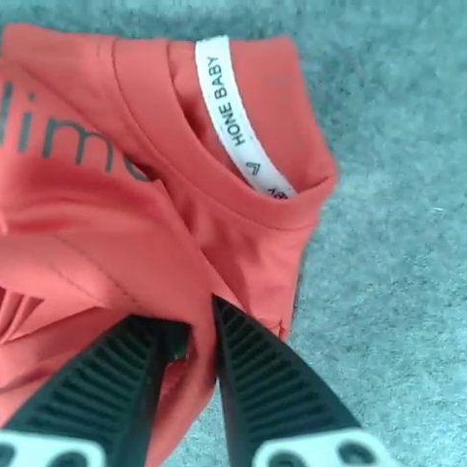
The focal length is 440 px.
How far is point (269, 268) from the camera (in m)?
0.159
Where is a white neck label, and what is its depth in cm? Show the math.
Pixel: (235, 114)
Opposite edges: (202, 40), (270, 195)
Span in the image = sqrt((270 - 202)**2 + (195 - 40)**2) = 169 px
Physical span ~ 5.0 cm
Distance from the camera = focal length * physical span / span in the image = 440 * 5.0 / 169 = 13.0 cm
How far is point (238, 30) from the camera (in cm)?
14.5
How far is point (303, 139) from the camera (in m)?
0.133
